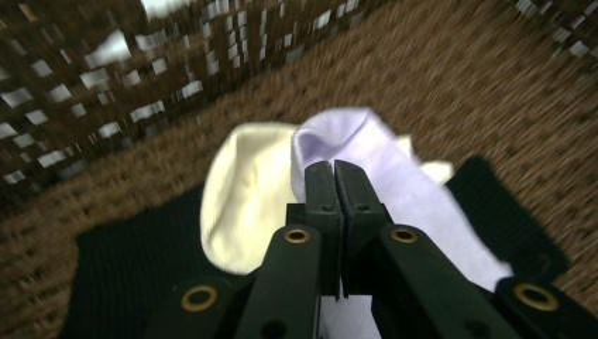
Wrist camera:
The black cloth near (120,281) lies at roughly 14.3 cm from the camera.
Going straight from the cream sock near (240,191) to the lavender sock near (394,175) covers 7.2 cm.
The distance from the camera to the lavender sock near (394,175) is 13.9 cm.
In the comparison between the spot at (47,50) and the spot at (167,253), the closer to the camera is the spot at (47,50).
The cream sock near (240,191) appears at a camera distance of 14.6 cm.
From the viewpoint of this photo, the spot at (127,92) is 14.9 cm away.
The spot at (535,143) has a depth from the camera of 18.5 cm.
